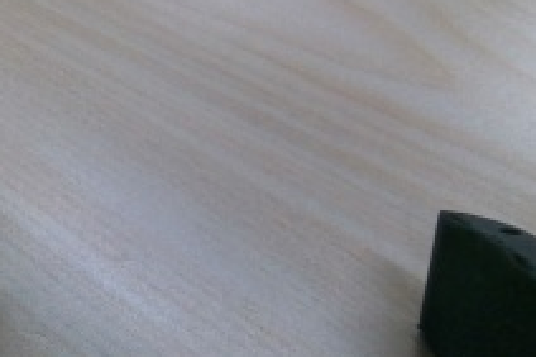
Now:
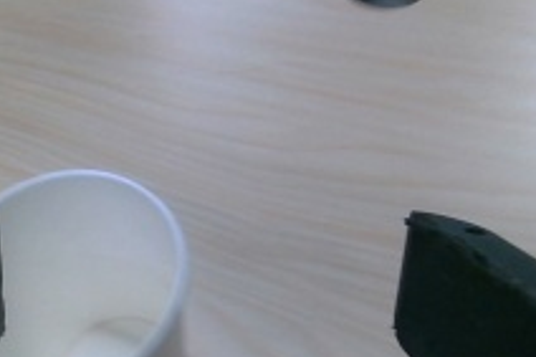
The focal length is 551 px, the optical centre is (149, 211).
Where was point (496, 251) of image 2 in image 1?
on the gripper
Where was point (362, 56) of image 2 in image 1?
out of view
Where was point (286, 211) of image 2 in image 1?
out of view
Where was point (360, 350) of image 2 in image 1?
[480, 19]
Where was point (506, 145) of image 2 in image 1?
out of view
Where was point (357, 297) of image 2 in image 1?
out of view
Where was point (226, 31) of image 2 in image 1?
out of view
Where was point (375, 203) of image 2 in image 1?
out of view
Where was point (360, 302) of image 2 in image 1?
out of view
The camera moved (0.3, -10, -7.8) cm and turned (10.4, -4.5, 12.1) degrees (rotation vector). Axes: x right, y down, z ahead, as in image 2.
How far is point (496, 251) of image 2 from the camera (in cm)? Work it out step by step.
In image 1: it moves with the camera, so can't triangulate
Depth ≈ 8.1 cm
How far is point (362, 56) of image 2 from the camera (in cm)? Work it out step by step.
In image 1: out of view, so can't triangulate
Depth ≈ 32.7 cm
